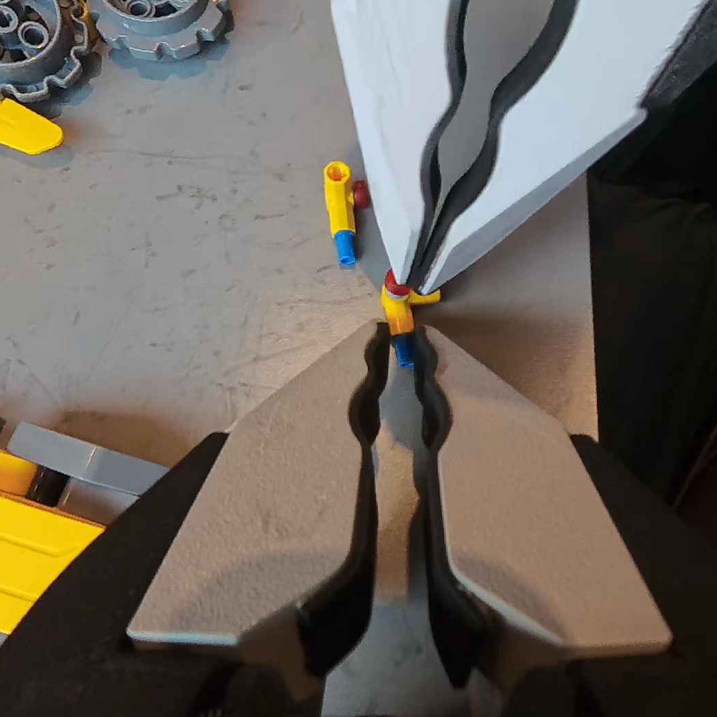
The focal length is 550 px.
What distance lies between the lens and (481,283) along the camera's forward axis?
160mm

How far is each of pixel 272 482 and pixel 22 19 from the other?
16.4 cm

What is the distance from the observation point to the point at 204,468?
3.54 inches

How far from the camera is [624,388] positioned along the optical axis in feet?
0.792

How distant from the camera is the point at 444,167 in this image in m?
0.170

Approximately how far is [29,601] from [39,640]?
0.062 meters

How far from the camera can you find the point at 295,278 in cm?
16.0

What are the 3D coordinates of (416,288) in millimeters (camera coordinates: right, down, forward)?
(16, -18, 143)

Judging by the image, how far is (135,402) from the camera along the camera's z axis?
150 millimetres

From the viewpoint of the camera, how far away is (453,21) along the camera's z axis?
0.097 metres

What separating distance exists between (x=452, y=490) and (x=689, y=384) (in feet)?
0.682

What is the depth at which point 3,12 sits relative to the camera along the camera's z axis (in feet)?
0.539

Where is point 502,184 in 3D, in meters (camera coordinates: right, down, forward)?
(0.030, -0.035, 0.112)

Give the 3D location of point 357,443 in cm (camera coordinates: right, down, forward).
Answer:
(0.0, 1.5, 9.3)

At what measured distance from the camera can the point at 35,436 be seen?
5.34 inches
